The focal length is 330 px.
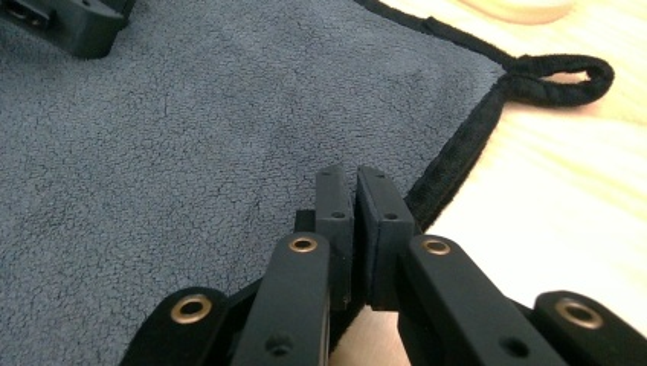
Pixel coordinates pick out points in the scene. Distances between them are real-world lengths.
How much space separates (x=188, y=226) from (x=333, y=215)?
0.141ft

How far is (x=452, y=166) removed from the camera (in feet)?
0.334

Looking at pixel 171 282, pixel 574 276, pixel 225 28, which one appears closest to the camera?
pixel 171 282

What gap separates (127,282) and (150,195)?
24 mm

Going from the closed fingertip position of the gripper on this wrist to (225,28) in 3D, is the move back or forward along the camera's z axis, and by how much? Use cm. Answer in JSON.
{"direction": "forward", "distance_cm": 2.6}

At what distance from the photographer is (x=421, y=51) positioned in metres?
0.133

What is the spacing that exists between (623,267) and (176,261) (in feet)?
0.465

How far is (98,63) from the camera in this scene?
0.125 metres

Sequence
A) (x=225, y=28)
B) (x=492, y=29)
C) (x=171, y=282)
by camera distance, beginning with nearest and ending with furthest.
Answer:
(x=171, y=282)
(x=225, y=28)
(x=492, y=29)

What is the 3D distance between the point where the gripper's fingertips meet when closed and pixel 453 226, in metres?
0.038

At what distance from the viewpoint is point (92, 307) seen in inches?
3.14

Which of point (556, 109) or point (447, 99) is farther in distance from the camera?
point (556, 109)

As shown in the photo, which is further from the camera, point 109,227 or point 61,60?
point 61,60

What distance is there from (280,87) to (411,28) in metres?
0.067

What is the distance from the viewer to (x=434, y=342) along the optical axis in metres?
0.055

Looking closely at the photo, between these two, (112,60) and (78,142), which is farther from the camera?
(112,60)

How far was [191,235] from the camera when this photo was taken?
0.090m

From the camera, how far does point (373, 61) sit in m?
0.129

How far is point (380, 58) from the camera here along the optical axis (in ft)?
0.429

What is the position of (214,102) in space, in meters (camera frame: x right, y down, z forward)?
(-0.038, -0.028, 0.114)

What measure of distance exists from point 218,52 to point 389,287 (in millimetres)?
109

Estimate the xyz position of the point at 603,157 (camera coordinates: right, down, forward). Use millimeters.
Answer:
(112, -10, 131)

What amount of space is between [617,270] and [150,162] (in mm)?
155

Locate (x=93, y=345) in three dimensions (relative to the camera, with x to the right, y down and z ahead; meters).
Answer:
(-0.053, 0.038, 0.076)

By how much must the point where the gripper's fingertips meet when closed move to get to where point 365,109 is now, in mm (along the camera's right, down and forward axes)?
(6, -32, 3)

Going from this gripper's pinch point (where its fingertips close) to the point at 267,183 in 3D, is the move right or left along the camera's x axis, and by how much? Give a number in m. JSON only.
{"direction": "left", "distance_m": 0.025}

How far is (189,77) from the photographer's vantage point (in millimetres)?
122
